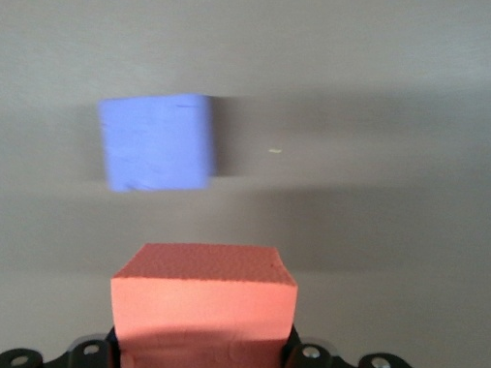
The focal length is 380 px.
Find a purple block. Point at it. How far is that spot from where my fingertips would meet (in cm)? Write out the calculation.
Where the fingertips would meet: at (208, 331), depth ~ 16.4 cm
Purple block: at (158, 142), depth ~ 23.0 cm
Ahead = object depth - fingertip depth = 23.0 - 16.4 = 6.6 cm
Right of the fingertips ~ -3.5 cm
Down from the fingertips ~ -9.1 cm
Distance = sqrt(ahead**2 + right**2 + down**2) = sqrt(6.6**2 + (-3.5)**2 + (-9.1)**2) = 11.8 cm
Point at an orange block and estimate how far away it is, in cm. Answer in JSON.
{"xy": [201, 324], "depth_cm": 12.3}
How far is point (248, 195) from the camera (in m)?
0.298
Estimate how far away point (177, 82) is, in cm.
28.0
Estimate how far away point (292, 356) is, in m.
0.113
